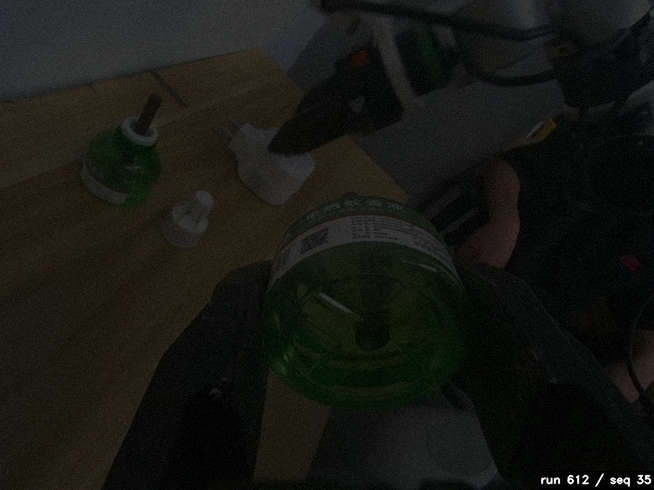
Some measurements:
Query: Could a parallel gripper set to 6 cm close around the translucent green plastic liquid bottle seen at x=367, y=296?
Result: Yes
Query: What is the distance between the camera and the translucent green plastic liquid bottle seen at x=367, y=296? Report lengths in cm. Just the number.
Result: 7.9
